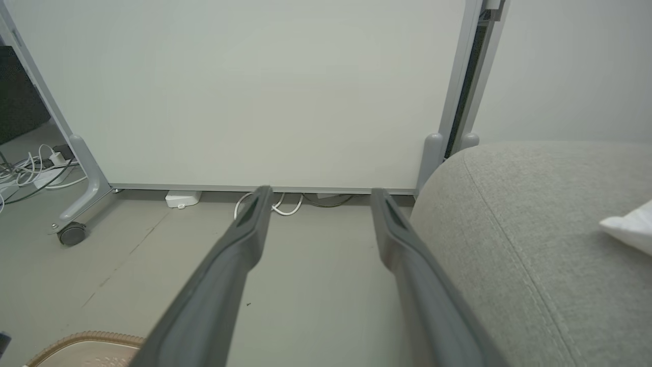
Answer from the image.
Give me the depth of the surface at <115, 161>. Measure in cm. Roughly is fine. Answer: 72
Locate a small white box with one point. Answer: <183, 198>
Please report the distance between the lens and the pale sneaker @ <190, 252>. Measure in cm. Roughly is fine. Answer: Pale sneaker not found
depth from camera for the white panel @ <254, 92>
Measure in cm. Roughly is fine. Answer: 57
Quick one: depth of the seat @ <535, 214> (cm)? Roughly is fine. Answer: 20
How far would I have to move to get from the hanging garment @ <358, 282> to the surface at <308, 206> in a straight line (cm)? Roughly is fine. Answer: Not in the image
